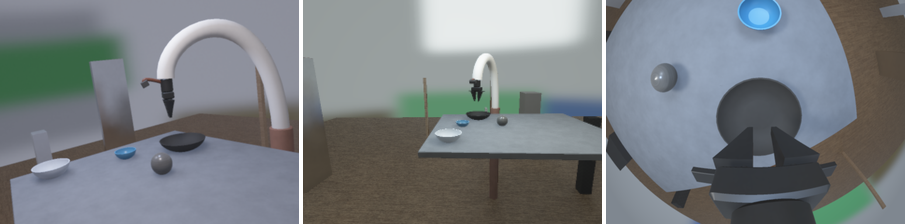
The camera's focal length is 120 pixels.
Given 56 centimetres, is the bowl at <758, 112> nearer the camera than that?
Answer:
Yes.
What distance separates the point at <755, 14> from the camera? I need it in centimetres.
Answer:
20.5
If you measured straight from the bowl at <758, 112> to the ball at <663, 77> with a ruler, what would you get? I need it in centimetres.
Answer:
23.2
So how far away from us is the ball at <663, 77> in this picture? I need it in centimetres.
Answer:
19.2
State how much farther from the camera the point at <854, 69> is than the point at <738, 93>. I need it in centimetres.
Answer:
87.9
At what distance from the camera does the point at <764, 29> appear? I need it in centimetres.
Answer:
19.6
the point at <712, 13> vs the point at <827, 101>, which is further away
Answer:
point at <827, 101>
